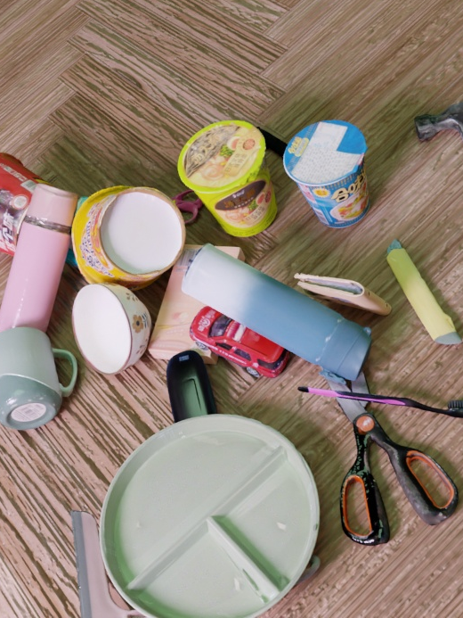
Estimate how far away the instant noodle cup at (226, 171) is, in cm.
103.6
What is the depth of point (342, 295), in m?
0.899
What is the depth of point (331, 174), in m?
0.948
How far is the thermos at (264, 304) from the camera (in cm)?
90.4
